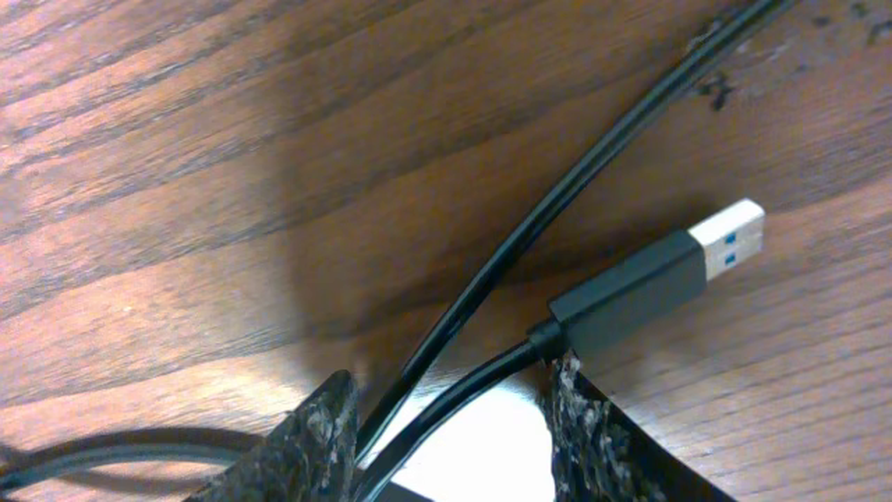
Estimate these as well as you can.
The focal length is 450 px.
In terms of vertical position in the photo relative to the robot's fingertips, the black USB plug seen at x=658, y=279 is further up.
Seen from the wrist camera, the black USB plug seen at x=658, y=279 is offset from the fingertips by 0.041 m right.
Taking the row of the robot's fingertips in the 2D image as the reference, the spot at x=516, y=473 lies below it.
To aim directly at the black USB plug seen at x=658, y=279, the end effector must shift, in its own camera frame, up.
